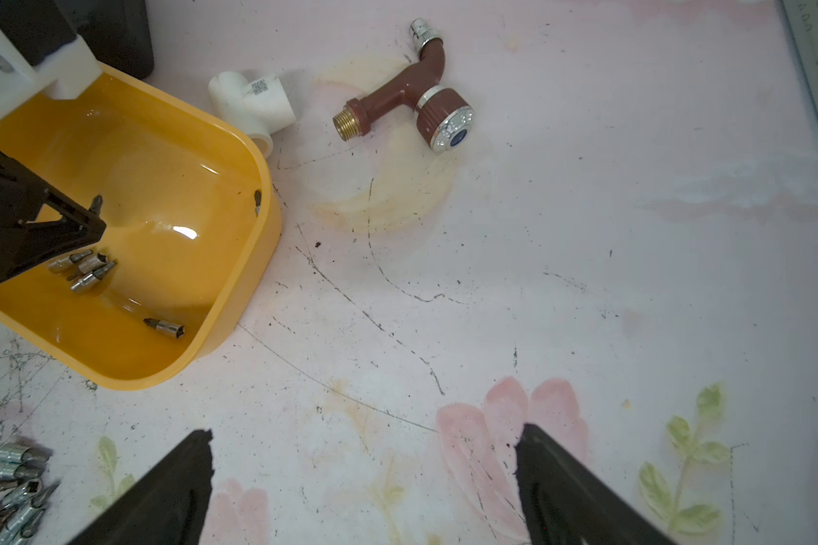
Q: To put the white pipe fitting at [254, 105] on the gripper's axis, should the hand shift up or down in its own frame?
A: Up
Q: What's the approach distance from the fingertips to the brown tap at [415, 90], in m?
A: 0.215m
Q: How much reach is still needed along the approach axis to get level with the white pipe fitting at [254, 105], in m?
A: 0.203m
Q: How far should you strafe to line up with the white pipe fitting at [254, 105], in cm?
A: Left: 8.2cm
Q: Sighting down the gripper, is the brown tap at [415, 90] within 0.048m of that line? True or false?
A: False
